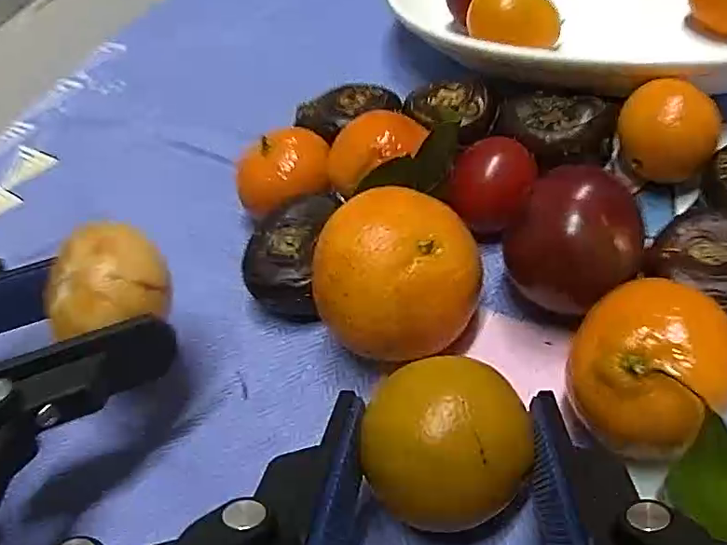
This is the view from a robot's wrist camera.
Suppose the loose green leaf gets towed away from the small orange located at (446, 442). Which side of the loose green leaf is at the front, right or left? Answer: Right.
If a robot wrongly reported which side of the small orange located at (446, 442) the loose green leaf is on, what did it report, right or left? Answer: Left.
